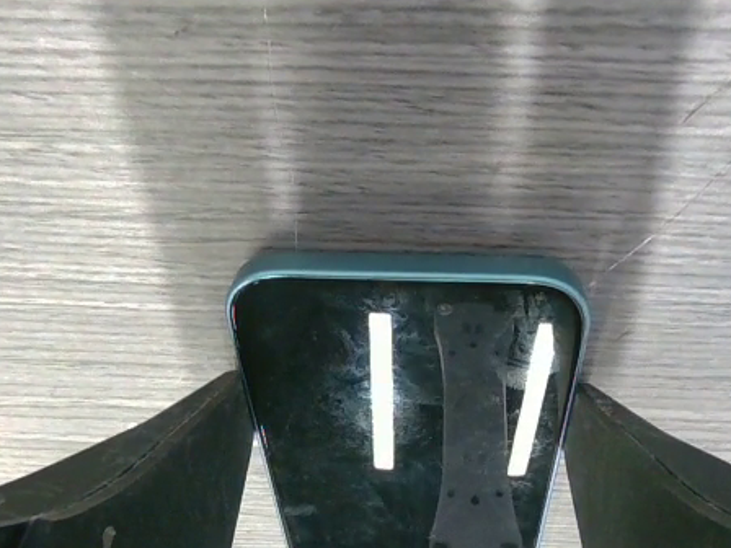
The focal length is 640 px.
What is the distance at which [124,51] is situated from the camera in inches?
4.31

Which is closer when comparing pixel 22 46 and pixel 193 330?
pixel 22 46

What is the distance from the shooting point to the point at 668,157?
0.110 meters

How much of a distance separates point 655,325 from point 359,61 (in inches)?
3.19

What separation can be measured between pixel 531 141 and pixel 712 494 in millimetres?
64

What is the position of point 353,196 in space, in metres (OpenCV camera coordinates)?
(-0.002, -0.014, 0.121)

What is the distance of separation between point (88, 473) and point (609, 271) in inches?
3.84

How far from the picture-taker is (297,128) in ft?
0.374

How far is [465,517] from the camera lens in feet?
0.515

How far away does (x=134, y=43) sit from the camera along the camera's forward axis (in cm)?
10.8

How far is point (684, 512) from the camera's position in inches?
2.98

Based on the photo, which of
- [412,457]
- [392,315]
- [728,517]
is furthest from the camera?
[412,457]

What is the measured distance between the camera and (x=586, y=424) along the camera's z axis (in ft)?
0.403

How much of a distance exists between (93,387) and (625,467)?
12.3cm

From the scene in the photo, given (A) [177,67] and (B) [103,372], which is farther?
(B) [103,372]

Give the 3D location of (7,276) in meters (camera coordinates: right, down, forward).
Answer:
(-0.075, 0.001, 0.140)

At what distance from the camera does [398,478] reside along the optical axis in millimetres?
151

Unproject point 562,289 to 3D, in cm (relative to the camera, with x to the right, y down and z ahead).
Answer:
(3.7, 0.3, 11.7)

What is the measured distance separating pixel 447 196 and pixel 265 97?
0.119 ft

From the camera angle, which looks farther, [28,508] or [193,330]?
[193,330]

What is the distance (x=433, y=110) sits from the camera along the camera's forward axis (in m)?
0.110

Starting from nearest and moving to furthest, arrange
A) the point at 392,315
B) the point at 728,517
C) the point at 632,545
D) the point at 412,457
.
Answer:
1. the point at 728,517
2. the point at 632,545
3. the point at 392,315
4. the point at 412,457

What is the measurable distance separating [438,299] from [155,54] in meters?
0.064
